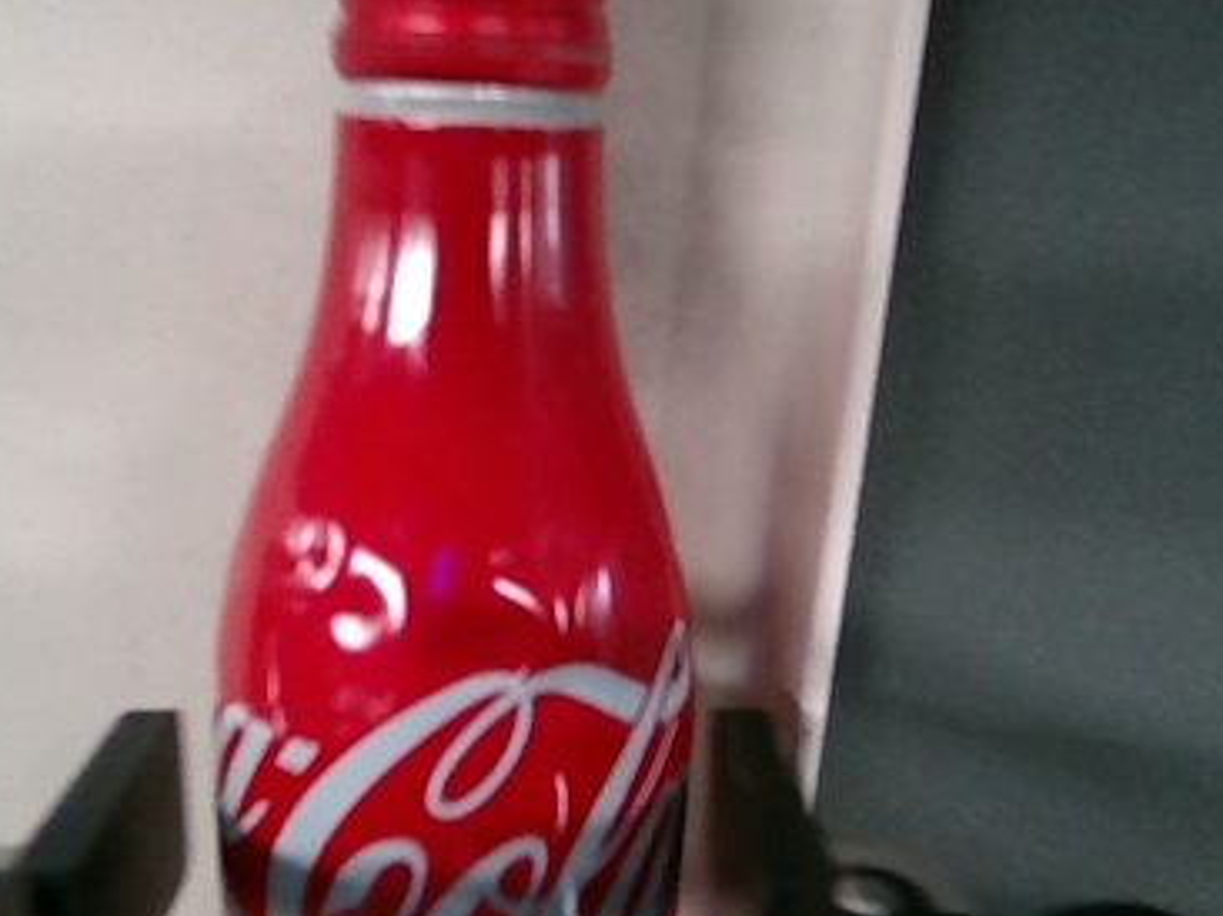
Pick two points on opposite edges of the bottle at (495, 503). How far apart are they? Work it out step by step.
Real span ≈ 4.3 cm
Edge pixels: (252, 503), (663, 503)
Apparent span = 663 - 252 = 411 px
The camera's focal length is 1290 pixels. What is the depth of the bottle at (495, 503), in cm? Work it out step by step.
Distance from the camera = focal length * real span / apparent span = 1290 * 4.3 / 411 = 13.5 cm
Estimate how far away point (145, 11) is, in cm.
17.2
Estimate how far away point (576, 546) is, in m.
0.127
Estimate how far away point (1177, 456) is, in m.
0.163
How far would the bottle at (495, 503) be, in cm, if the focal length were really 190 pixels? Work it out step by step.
Distance from the camera = focal length * real span / apparent span = 190 * 4.3 / 411 = 2.0 cm
